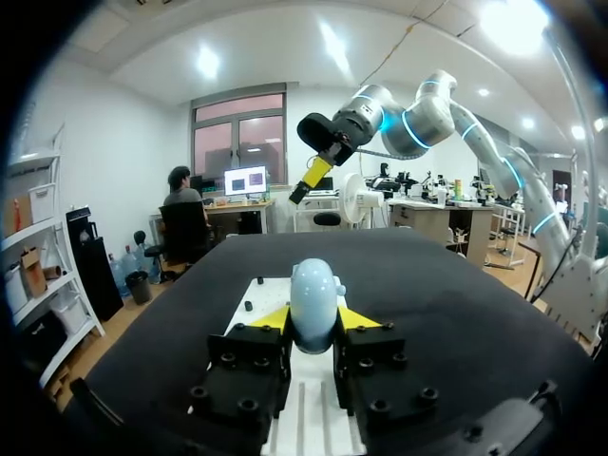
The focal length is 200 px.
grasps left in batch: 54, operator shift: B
What's the camera depth reading for the point at pixel (315,301)? Tell me briefly.
Answer: 9.2 cm from the camera.
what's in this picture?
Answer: A gripper holds a smooth pale blue object over a black tabletop in a lab, with a robot arm reaching in from the right.
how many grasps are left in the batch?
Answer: There are 54 grasps left.
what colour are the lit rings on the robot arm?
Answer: They're blue.
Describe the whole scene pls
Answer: It's a fisheye view of a bright lab or workshop, with a black table in front and a gripper holding a rounded object. A robot arm with glowing blue rings comes in from the right, and there are cluttered benches behind it. On the left are white shelves and a person sitting at a desk with a monitor.
